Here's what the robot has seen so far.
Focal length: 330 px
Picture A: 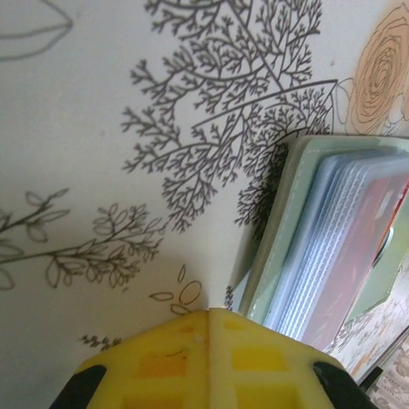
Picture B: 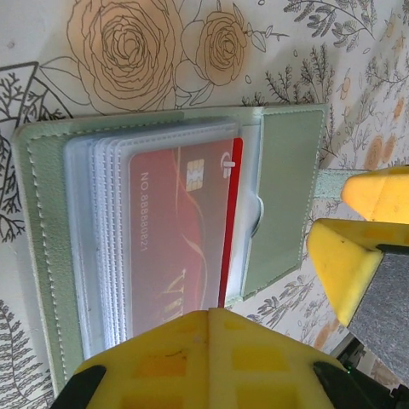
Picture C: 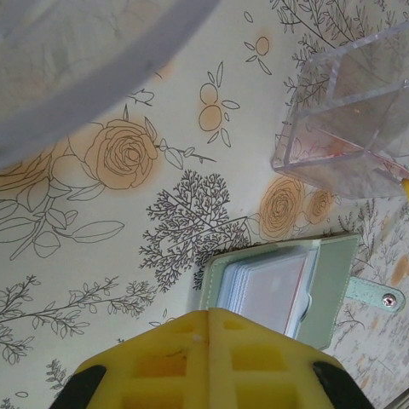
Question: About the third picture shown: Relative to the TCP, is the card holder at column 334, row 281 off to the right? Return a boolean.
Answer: True

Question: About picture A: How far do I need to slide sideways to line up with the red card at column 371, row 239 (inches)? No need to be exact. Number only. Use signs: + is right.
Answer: 2

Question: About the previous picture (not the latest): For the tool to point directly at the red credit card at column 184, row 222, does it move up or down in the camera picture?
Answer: up

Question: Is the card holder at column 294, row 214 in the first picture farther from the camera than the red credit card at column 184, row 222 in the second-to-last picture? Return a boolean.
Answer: False

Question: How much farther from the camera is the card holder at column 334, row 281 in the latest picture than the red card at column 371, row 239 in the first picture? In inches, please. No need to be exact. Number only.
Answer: 6

